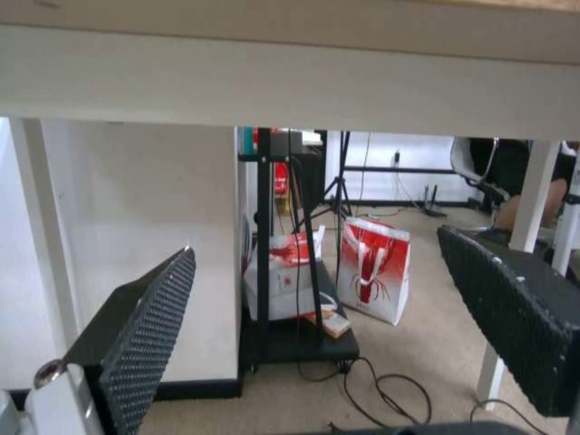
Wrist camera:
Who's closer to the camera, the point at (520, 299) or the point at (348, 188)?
The point at (520, 299)
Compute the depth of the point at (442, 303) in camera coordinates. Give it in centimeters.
150 cm
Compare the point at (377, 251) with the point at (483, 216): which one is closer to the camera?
The point at (377, 251)
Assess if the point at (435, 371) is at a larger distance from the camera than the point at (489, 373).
Yes
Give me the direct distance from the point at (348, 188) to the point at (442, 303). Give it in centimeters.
162 cm
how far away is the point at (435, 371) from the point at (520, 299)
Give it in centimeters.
119 cm
